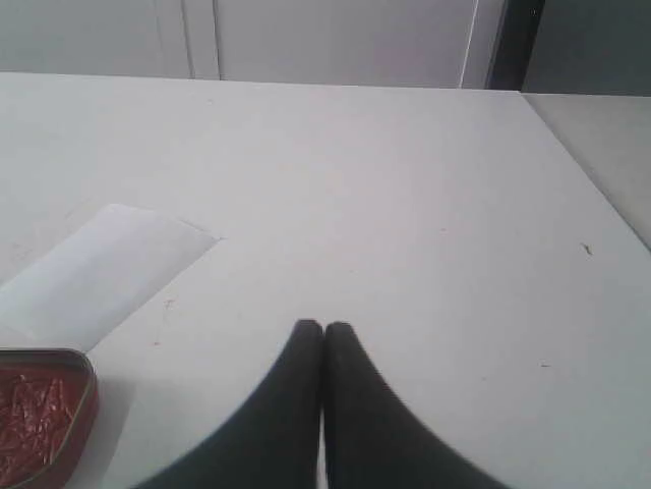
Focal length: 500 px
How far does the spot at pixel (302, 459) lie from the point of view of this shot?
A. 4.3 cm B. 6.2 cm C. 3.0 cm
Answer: B. 6.2 cm
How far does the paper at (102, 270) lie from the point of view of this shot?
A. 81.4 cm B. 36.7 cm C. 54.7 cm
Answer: B. 36.7 cm
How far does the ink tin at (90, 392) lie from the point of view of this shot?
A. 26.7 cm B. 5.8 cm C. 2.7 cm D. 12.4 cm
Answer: A. 26.7 cm
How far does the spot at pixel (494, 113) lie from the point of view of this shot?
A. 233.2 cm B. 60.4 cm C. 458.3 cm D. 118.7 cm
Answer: B. 60.4 cm
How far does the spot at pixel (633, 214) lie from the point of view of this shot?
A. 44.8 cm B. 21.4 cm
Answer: A. 44.8 cm
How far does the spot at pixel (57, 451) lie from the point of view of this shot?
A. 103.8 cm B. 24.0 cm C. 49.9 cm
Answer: B. 24.0 cm
